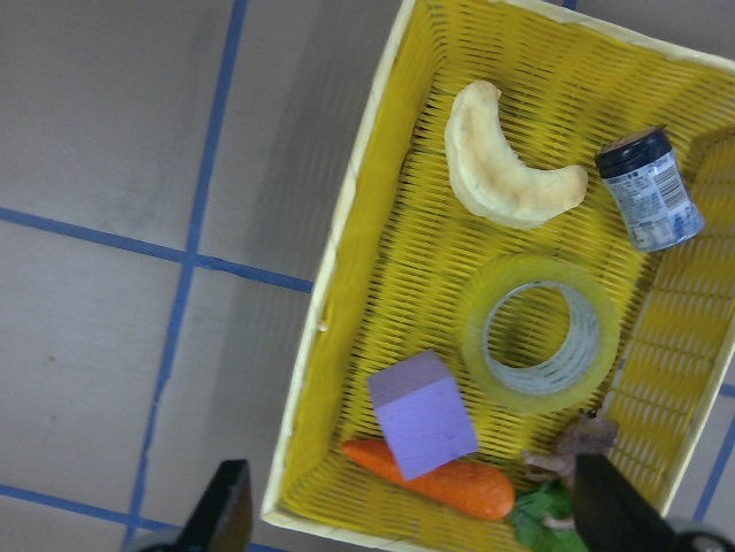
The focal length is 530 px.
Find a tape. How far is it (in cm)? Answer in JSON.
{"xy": [559, 382], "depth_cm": 38.7}
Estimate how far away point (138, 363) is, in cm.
43.6
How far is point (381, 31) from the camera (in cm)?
39.2
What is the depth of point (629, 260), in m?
0.416
